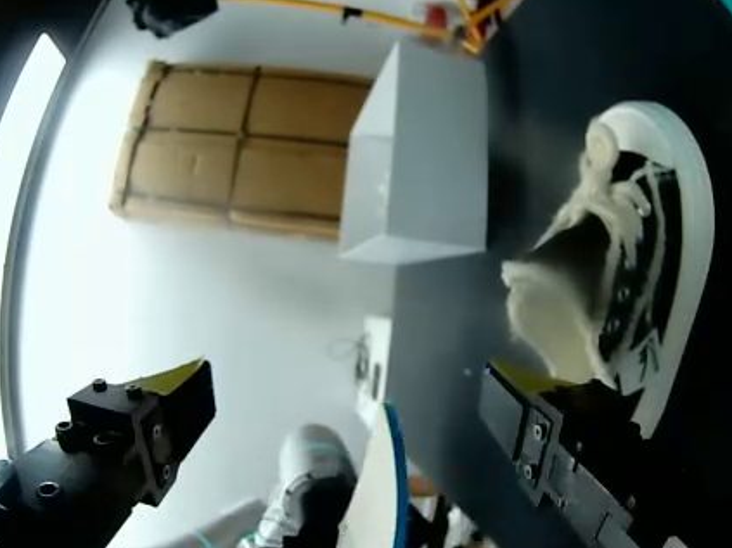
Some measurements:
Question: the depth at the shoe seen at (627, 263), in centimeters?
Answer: Its depth is about 16.0 cm.

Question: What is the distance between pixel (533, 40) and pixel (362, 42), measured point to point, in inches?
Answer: Close to 68.0 in.

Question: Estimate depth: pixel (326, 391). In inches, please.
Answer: Somewhere near 64.3 in.

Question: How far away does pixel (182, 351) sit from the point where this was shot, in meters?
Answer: About 1.505 m.

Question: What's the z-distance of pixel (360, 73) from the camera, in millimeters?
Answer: It's roughly 1722 mm from the lens.

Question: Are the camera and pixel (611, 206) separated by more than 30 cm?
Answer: No.

